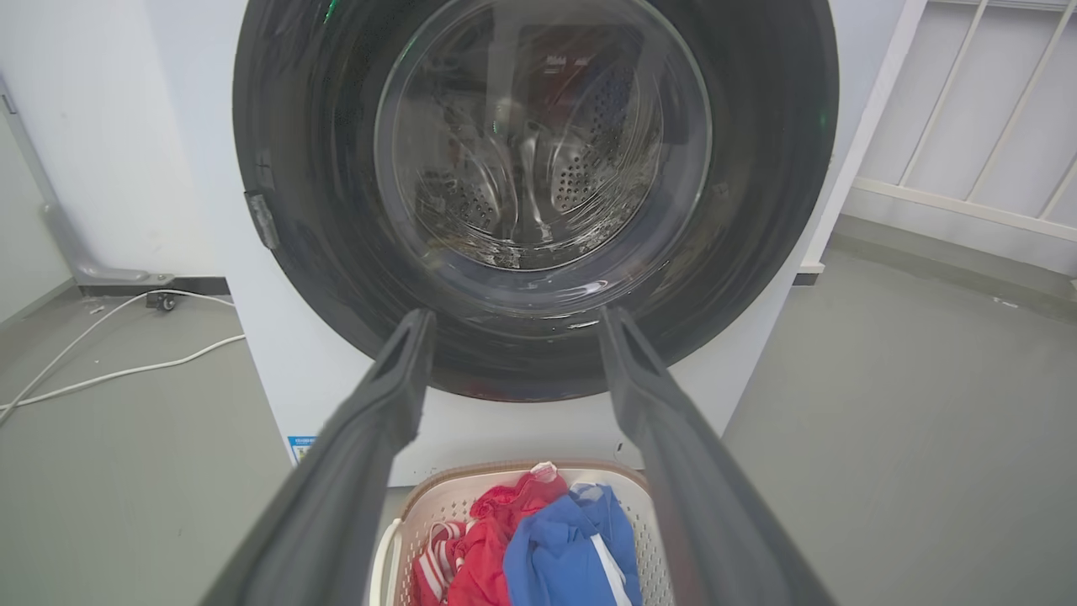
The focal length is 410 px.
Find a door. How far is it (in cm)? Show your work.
Location: (757, 169)
Opposite edges: (246, 201), (814, 201)
Apparent size = 814 − 246 = 568 px
True size ≈ 48.6 cm
Depth = focal length × true size ÷ apparent size = 410 × 48.6 ÷ 568 = 35.1 cm
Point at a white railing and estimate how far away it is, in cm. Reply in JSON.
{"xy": [967, 201], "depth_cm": 139.8}
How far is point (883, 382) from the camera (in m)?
0.893
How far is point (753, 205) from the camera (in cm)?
37.9
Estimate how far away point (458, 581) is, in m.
0.426
